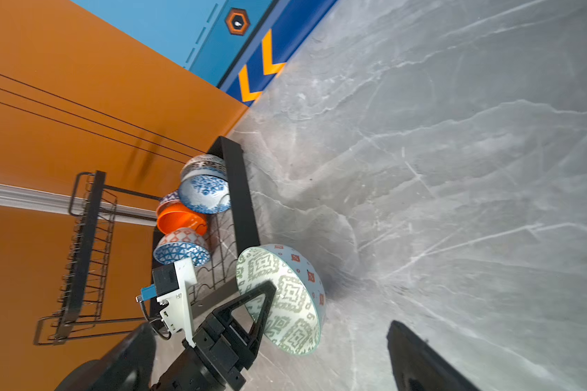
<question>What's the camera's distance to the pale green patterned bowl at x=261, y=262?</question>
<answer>About 0.287 m from the camera.</answer>
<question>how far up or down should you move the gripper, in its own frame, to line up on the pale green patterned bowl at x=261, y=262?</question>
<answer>The gripper should go 0.105 m down.</answer>
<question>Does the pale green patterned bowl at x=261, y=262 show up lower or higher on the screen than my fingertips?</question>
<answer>In the picture, the pale green patterned bowl at x=261, y=262 appears higher than the fingertips.</answer>
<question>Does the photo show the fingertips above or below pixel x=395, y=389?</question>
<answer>The fingertips appear above pixel x=395, y=389 in the photo.</answer>
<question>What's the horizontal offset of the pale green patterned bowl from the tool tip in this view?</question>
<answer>About 0.008 m to the left.</answer>
